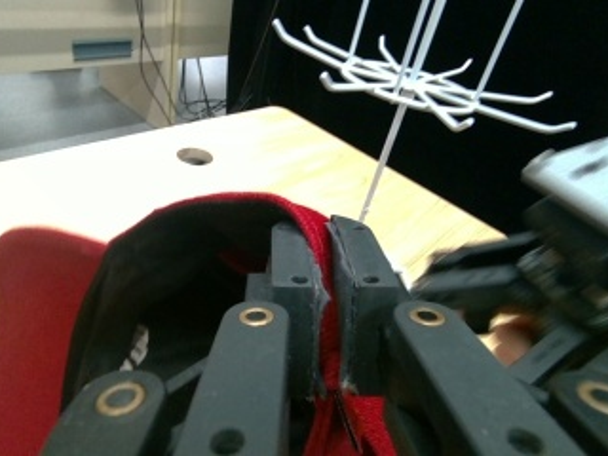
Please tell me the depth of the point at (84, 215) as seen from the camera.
approx. 40 cm

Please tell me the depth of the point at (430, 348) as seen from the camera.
approx. 6 cm

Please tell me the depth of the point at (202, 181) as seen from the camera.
approx. 50 cm

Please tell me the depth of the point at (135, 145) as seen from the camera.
approx. 53 cm

